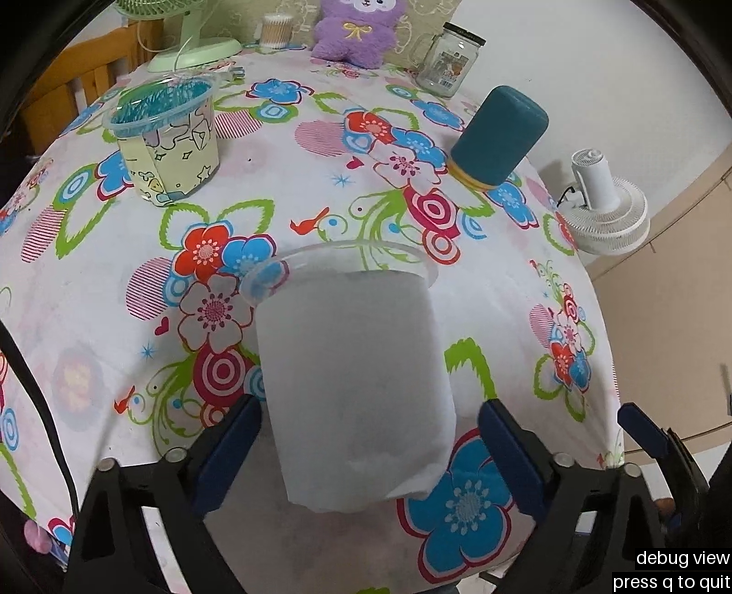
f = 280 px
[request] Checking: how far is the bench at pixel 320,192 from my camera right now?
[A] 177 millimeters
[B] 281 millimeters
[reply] A
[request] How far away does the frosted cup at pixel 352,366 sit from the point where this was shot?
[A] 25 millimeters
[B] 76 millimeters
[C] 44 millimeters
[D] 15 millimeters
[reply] B
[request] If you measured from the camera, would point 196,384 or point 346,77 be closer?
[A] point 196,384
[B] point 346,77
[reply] A
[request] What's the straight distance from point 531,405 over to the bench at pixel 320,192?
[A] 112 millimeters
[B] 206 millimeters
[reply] B
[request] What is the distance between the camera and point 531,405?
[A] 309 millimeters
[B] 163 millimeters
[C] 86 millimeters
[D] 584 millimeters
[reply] B
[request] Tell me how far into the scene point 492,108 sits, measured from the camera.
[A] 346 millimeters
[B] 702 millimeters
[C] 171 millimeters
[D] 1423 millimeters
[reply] C
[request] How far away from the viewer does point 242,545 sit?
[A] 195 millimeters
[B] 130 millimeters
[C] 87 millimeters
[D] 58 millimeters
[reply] C
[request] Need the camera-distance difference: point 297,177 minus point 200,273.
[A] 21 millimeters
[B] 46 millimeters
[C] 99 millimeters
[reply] B
